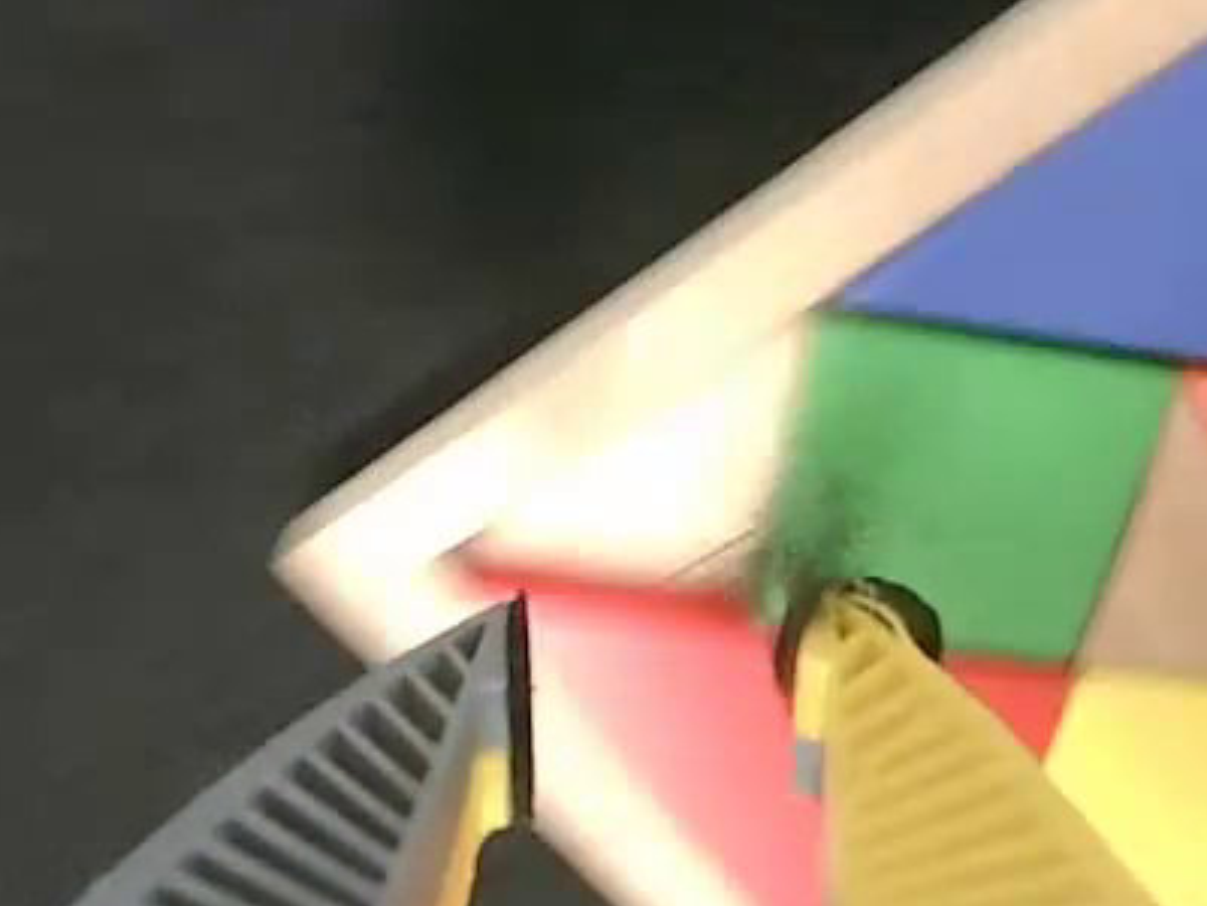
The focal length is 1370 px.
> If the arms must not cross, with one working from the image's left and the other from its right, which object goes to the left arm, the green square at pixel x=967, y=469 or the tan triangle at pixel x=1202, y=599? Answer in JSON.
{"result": "the green square"}
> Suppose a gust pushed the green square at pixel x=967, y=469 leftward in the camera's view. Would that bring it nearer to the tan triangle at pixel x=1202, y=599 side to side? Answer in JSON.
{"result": "no"}
